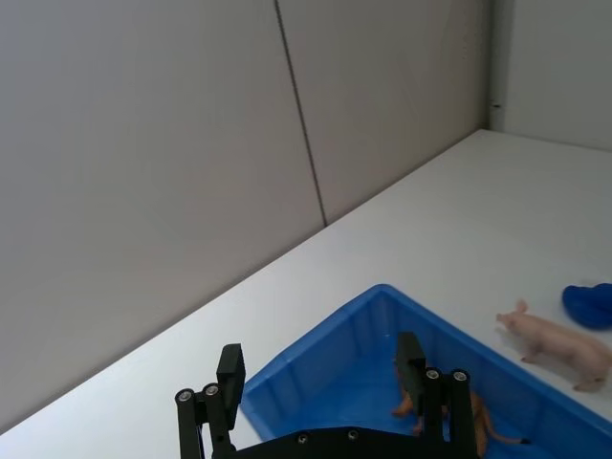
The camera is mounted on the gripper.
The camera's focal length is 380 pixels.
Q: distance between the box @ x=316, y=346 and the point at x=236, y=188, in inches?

9.2

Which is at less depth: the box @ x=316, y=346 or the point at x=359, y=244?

box @ x=316, y=346

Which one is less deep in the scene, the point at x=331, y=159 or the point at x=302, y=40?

point at x=302, y=40

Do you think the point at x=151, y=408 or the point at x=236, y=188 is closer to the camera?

point at x=151, y=408

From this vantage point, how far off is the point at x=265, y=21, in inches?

16.8

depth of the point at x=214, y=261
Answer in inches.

19.2

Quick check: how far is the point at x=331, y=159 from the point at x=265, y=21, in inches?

8.2

